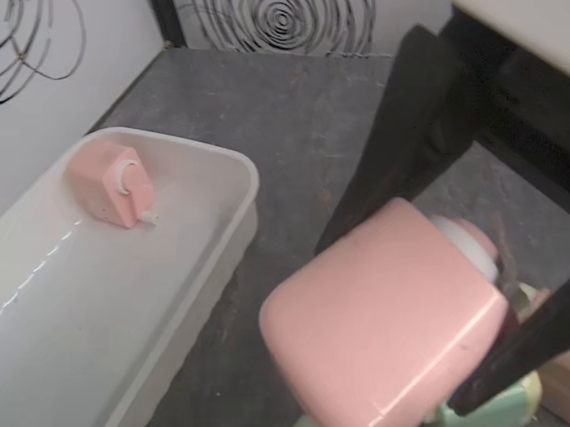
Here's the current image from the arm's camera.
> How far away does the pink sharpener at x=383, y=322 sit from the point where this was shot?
13.3cm
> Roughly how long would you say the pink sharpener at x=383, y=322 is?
7.3cm
